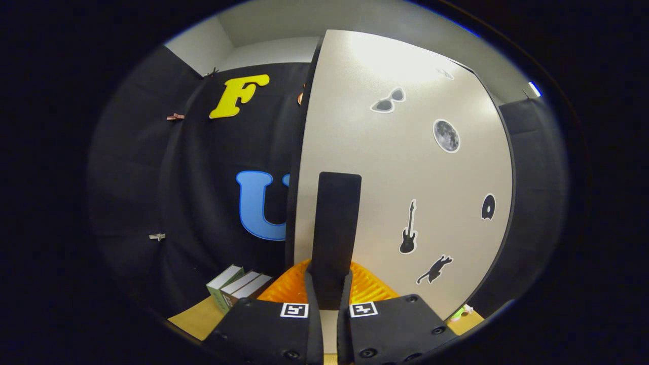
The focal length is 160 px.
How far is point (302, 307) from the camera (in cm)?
6.1
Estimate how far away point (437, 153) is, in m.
0.146
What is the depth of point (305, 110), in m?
0.161
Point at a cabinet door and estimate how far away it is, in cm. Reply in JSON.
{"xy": [405, 167], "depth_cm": 14.8}
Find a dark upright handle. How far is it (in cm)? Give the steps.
Position in the image: (334, 227)
Edge pixels: (313, 238), (354, 243)
Apparent span = sqrt((354 - 313)^2 + (243 - 238)^2) = 41 px
True span ≈ 2.9 cm
Distance from the camera = focal length * true span / apparent span = 160 * 2.9 / 41 = 11.3 cm
